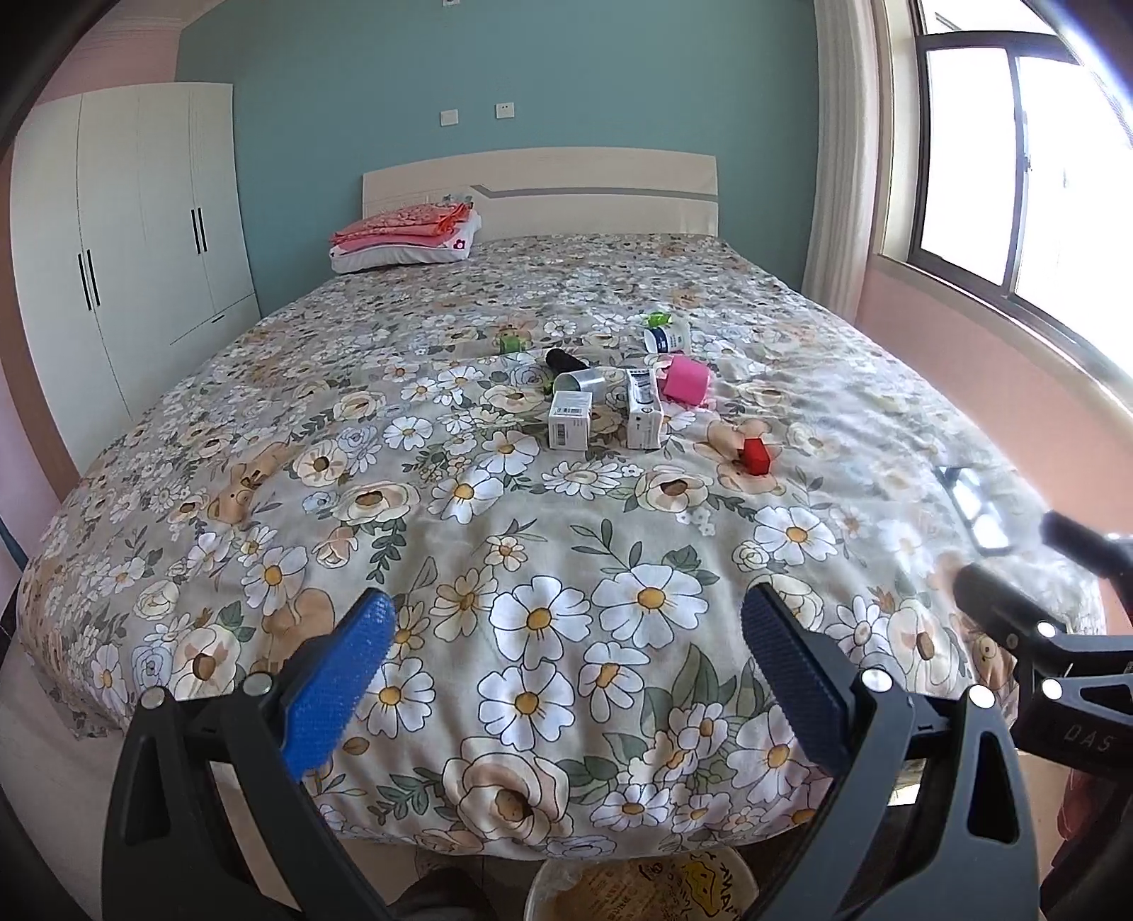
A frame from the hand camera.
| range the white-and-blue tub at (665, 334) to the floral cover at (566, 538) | 17 inches. |
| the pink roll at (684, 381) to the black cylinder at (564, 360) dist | 7 inches. |
